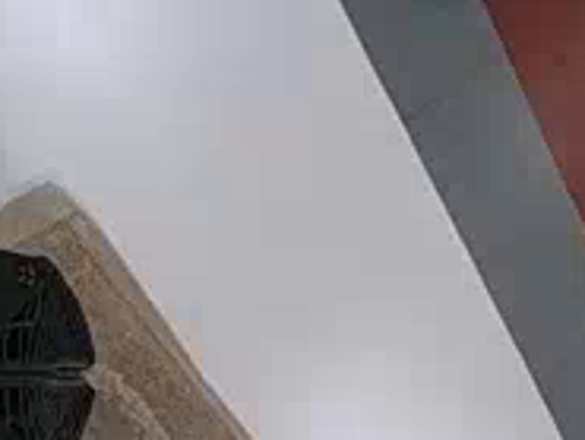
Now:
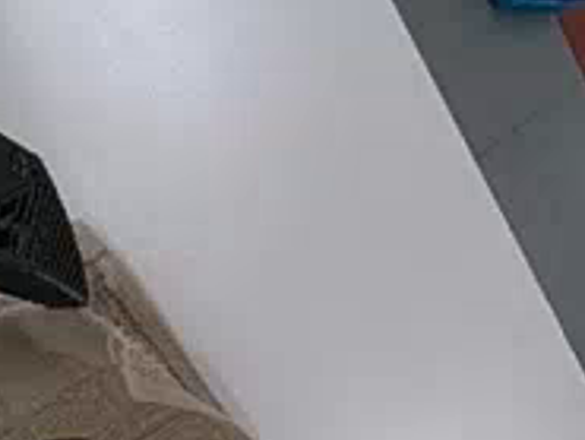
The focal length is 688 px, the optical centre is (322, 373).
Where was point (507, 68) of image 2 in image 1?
[429, 34]
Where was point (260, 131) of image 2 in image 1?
[206, 99]
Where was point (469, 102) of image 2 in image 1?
[393, 69]
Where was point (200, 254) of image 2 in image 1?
[155, 216]
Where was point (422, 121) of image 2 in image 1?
[355, 91]
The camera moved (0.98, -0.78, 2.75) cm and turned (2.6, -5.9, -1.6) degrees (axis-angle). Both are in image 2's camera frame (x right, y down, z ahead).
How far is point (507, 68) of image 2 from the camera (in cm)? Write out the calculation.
In image 1: (429, 34)
Lens distortion: small
Corrected for the turn = (429, 34) rotated by (-2.6, 5.9, 1.6) degrees = (509, 69)
Disparity in x = 509 − 507 = 2 px, too small to triangulate
Depth by eye ≈ 164.9 cm
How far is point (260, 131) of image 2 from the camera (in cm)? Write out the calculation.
In image 1: (206, 99)
Lens distortion: small
Corrected for the turn = (206, 99) rotated by (-2.6, 5.9, 1.6) degrees = (286, 135)
Disparity in x = 286 − 260 = 26 px
Pixels from centre = 286 − 322 = -36 px
Depth = (focal length × move right − pixels from centre × move ahead) ÷ disparity = (688 × 0.98 − (-36) × 2.75) ÷ 26 = (674.24 − (-99)) ÷ 26 = 773.24 ÷ 26 = 29.7 cm
